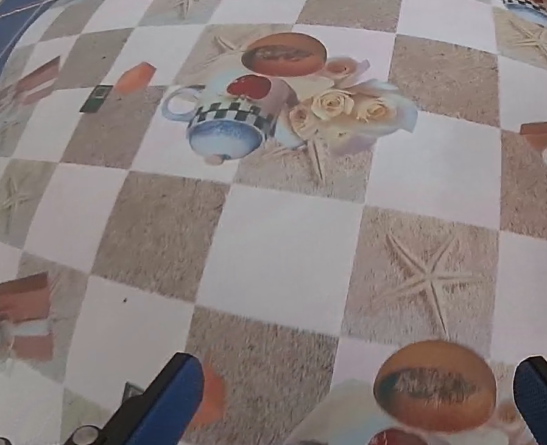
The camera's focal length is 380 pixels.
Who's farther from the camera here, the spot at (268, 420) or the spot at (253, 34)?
spot at (253, 34)
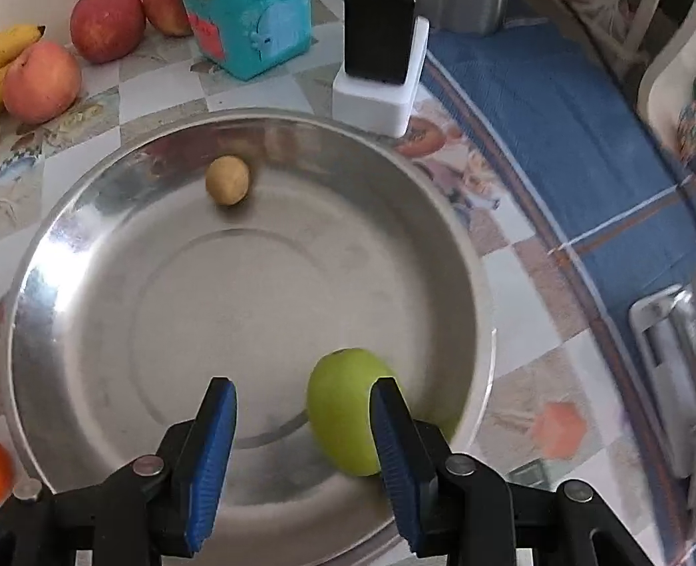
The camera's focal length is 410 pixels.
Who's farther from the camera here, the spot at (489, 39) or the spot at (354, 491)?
spot at (489, 39)
